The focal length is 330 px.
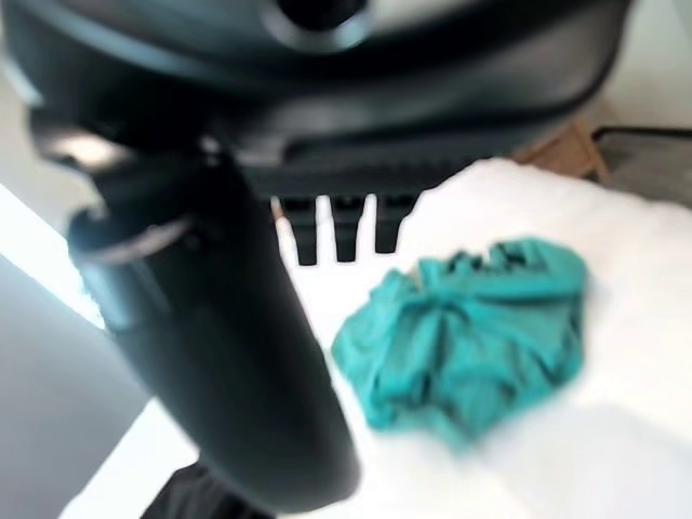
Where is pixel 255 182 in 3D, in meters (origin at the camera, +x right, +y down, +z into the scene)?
(-0.021, -0.020, 0.075)

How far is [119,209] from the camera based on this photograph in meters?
0.049

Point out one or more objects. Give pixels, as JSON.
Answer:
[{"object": "teal garment", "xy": [476, 334]}]

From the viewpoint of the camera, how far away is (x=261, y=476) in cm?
6.6

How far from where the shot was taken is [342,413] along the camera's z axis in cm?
7.8

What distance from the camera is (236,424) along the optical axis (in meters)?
0.061

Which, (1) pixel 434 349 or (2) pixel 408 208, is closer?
(2) pixel 408 208

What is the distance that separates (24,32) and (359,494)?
39.6 centimetres

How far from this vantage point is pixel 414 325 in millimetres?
306

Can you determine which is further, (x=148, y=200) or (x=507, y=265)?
(x=507, y=265)

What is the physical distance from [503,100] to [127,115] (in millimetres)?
56

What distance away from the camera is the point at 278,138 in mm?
53

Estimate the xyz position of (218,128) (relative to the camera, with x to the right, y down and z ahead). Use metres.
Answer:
(-0.020, -0.022, 0.051)

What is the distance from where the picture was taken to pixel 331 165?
62 mm

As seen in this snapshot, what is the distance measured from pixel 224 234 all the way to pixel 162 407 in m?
0.035

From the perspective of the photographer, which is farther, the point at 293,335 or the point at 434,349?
the point at 434,349

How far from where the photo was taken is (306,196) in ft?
0.292

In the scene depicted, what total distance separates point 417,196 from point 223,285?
0.081 metres
